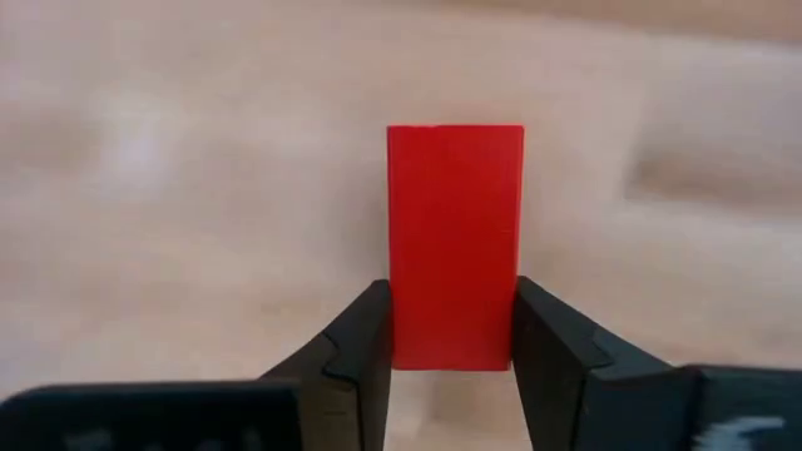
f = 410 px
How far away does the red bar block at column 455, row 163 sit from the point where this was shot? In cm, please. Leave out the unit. 9.0
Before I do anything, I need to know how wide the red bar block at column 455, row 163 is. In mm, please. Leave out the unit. 29
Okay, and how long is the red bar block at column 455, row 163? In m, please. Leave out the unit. 0.057
